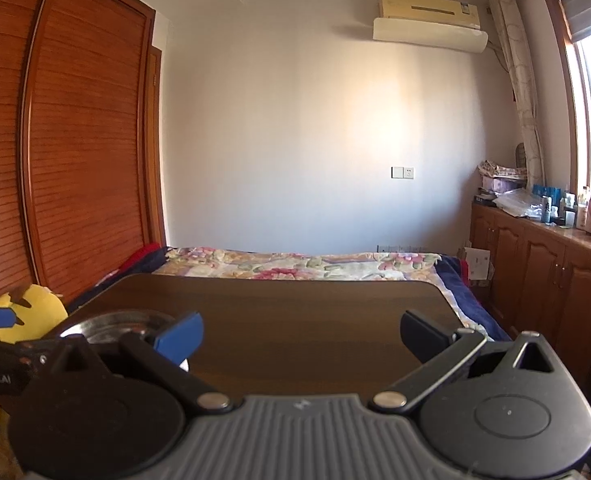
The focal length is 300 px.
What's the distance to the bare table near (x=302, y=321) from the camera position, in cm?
The camera is 44.4 cm from the bare table near (x=302, y=321).
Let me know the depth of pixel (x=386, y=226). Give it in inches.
Estimated at 85.2 in.
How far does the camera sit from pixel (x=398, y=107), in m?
1.947 m.
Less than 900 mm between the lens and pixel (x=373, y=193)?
No
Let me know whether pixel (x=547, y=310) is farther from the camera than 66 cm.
Yes
